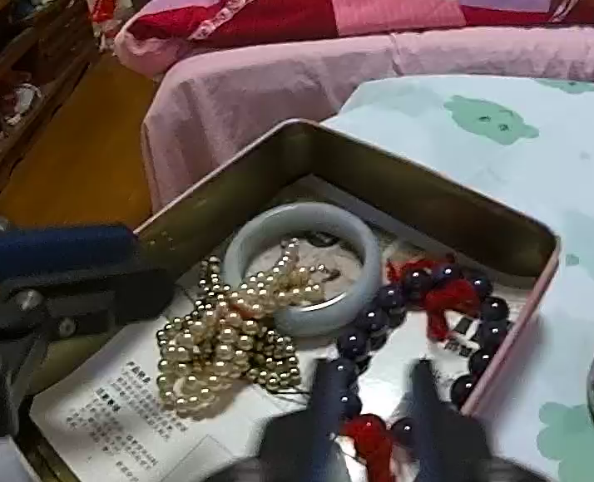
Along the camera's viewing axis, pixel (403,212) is 0.247 m out.
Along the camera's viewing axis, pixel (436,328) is 0.209 m out.
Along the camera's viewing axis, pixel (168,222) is 0.220 m out.
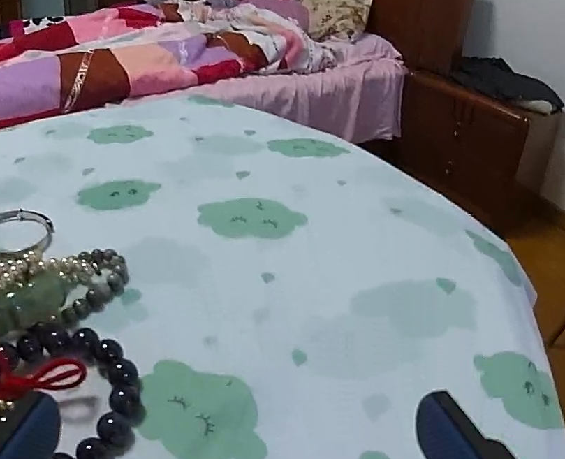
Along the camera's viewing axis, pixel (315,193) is 0.306 m out.
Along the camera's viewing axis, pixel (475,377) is 0.169 m out.
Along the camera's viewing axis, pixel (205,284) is 0.226 m out.
